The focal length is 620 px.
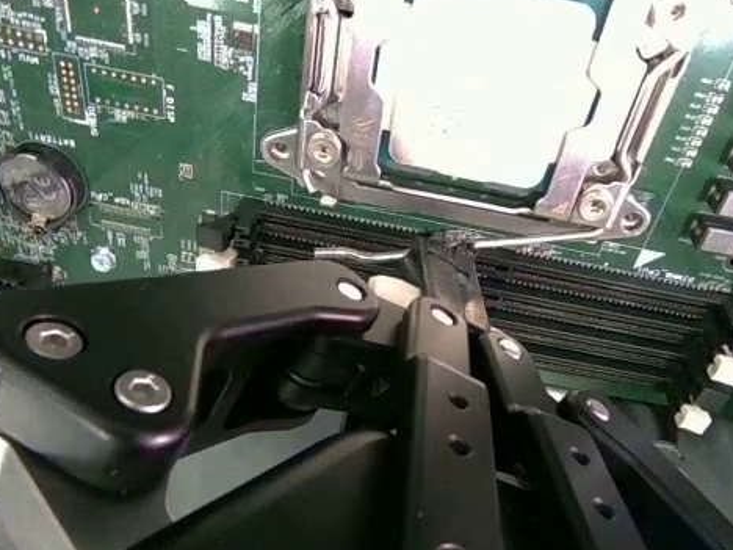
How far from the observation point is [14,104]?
16.6 centimetres

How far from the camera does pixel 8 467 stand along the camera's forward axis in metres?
0.069

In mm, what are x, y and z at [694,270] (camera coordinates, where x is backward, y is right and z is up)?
(-167, 90, 1)

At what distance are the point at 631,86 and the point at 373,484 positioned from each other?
0.351 feet

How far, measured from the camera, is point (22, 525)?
6.8 centimetres

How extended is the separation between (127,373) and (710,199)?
0.142m

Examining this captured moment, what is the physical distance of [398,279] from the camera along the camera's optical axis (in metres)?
0.133

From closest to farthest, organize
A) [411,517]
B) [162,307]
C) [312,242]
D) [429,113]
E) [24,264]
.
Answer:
1. [411,517]
2. [162,307]
3. [429,113]
4. [312,242]
5. [24,264]

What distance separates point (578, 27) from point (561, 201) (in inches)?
1.59

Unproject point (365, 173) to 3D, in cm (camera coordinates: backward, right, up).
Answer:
(-15.5, 0.0, 2.5)

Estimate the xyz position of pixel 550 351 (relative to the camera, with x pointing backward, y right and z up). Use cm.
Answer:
(-18.4, 5.5, -2.3)

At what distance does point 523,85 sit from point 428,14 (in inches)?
1.01

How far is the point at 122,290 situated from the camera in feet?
0.283

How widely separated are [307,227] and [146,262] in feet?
0.183

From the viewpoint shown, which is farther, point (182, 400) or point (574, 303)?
point (574, 303)

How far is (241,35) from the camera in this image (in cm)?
14.8

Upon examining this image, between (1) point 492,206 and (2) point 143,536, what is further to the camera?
(1) point 492,206

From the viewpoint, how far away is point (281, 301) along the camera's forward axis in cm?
10.0

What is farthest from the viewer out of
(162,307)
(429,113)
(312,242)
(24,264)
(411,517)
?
(24,264)

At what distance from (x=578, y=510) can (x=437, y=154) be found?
3.67 inches

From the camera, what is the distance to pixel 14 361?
0.223ft

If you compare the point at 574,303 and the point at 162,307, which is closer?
the point at 162,307

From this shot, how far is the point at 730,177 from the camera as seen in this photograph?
150 millimetres
